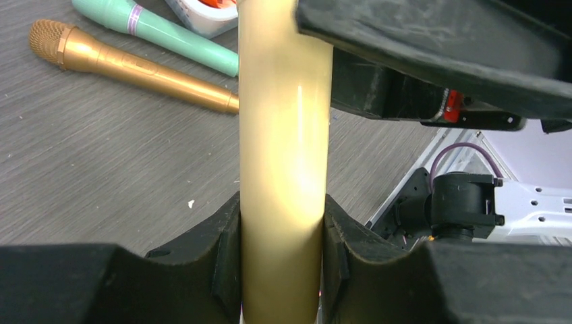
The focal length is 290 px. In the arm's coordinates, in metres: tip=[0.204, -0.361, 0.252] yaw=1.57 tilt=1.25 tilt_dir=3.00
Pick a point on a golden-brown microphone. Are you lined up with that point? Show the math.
Golden-brown microphone: pixel (62, 44)
Going straight down, the gripper lands at: (281, 198)
Offset right in the image ≈ -0.170 m
Offset up in the image ≈ 0.181 m
Image right, in the arm's axes = (cos(yaw), sin(yaw)) = (cos(1.57), sin(1.57)) = (0.001, 1.000)
Image up, in the arm's axes = (-sin(yaw), cos(yaw)) = (-1.000, 0.001)
Move = offset right * image right + offset up * image up = -0.170 * (0.001, 1.000) + 0.181 * (-1.000, 0.001) = (-0.181, -0.170) m
Goal = tip + move = (0.204, -0.361) + (-0.181, -0.170) = (0.023, -0.531) m
Distance to move = sqrt((-0.181)^2 + (-0.170)^2) = 0.248 m
Lined up (within 0.02 m)? 0.248 >= 0.02, so no
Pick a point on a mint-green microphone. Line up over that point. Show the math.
Mint-green microphone: pixel (118, 13)
Going straight down, the gripper lands at: (281, 198)
Offset right in the image ≈ -0.131 m
Offset up in the image ≈ 0.244 m
Image right, in the arm's axes = (cos(yaw), sin(yaw)) = (cos(1.57), sin(1.57)) = (0.001, 1.000)
Image up, in the arm's axes = (-sin(yaw), cos(yaw)) = (-1.000, 0.001)
Move = offset right * image right + offset up * image up = -0.131 * (0.001, 1.000) + 0.244 * (-1.000, 0.001) = (-0.244, -0.131) m
Goal = tip + move = (0.204, -0.361) + (-0.244, -0.131) = (-0.040, -0.492) m
Distance to move = sqrt((-0.244)^2 + (-0.131)^2) = 0.277 m
Lined up before the move (within 0.02 m)? 0.277 >= 0.02, so no
